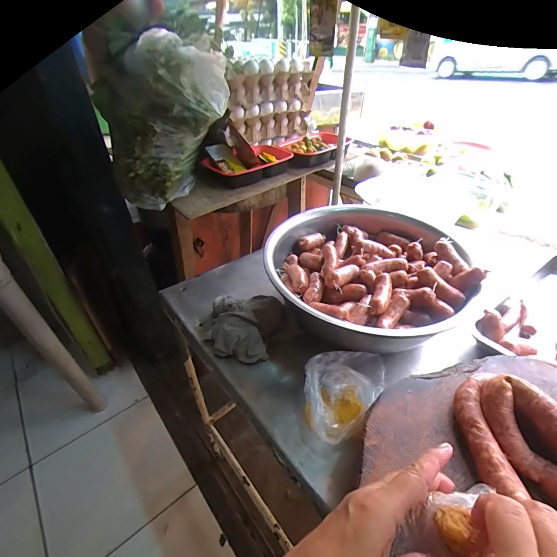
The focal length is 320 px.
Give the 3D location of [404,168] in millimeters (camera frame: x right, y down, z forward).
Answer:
(411, -357, 1031)

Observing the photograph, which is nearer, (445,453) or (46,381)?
(445,453)

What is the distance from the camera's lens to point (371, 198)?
86.2 centimetres

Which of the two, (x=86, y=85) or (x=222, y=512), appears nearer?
(x=86, y=85)

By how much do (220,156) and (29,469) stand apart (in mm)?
1154

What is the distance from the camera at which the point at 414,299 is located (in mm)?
499

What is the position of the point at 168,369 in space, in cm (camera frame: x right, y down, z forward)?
(-45.4, 37.3, 130.7)

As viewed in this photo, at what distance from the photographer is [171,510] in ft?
3.011

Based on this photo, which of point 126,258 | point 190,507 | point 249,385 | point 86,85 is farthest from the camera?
point 126,258

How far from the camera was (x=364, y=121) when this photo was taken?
4.808 ft

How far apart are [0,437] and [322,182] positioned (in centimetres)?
144.8

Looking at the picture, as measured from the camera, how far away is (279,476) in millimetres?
1027

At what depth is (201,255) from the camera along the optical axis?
1.240 m

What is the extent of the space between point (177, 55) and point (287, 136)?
0.480m

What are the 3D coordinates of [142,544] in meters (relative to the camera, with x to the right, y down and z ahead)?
(-0.371, 0.727, 0.867)

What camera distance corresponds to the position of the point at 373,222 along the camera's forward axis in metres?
0.732

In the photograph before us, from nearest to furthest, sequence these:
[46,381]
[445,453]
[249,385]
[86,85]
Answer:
[445,453]
[249,385]
[86,85]
[46,381]

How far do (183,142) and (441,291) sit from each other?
0.548 metres

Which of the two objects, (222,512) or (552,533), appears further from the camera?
(222,512)

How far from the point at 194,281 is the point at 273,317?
219mm

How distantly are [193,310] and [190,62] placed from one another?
1.409ft

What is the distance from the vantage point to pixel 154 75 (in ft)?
1.723

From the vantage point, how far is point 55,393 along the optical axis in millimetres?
1217
